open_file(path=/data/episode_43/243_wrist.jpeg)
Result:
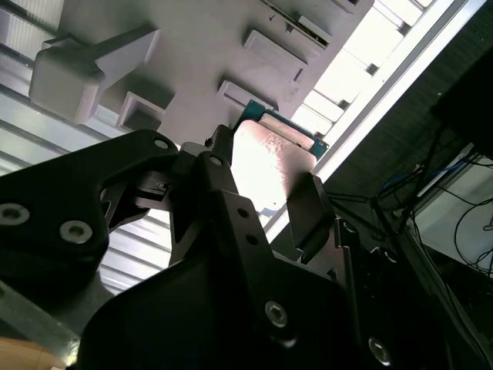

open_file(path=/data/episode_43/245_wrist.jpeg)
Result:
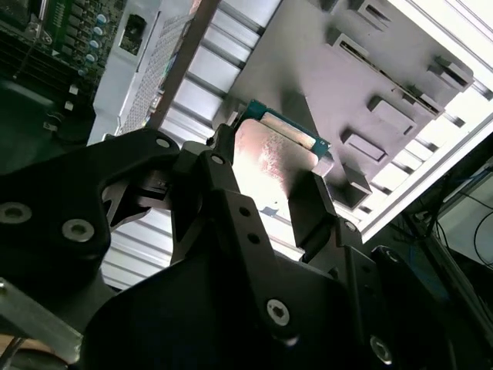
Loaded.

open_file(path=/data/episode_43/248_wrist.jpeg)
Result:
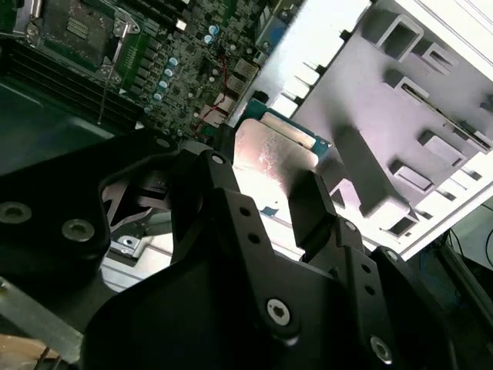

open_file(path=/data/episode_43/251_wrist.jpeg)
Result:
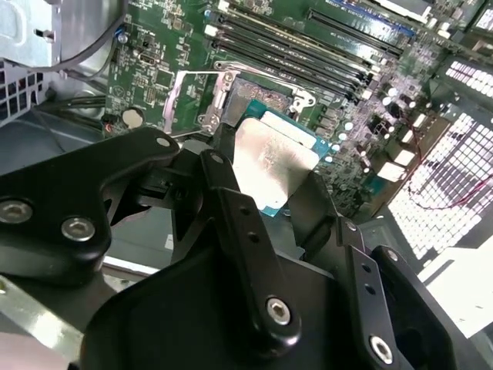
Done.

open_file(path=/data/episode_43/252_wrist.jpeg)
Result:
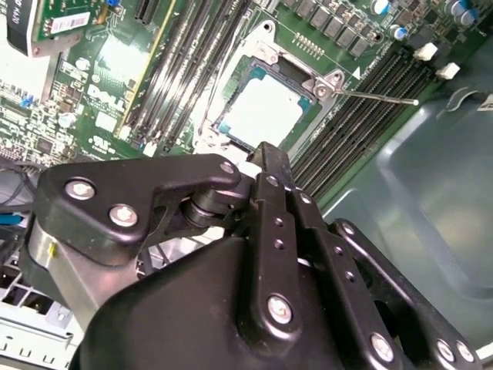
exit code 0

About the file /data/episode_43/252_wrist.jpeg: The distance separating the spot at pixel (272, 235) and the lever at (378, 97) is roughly 0.11 meters.
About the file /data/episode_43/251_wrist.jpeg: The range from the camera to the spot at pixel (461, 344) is 0.08 meters.
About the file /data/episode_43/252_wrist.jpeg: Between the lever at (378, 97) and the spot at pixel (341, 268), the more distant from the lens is the lever at (378, 97).
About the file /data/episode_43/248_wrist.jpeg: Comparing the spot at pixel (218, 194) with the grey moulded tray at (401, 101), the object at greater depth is the grey moulded tray at (401, 101).
